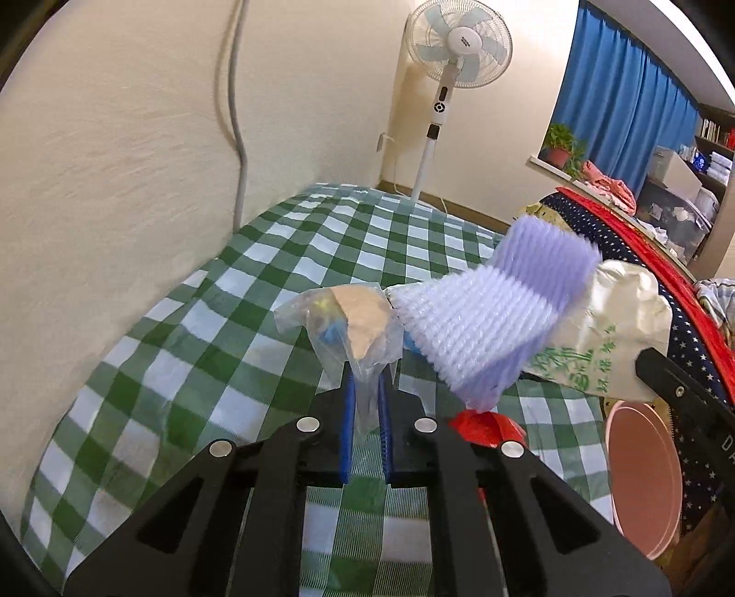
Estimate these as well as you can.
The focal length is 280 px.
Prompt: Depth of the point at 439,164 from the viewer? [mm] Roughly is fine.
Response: 1314

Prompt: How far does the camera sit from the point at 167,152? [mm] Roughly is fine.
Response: 163

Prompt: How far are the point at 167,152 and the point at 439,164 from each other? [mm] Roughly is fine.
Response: 1396

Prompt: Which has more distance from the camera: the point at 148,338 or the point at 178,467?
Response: point at 148,338

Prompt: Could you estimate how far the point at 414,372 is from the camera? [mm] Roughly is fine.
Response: 227

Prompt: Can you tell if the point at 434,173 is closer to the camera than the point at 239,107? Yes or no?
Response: No

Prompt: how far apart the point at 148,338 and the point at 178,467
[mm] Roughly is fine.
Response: 101

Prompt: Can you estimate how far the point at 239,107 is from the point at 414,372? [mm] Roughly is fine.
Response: 310

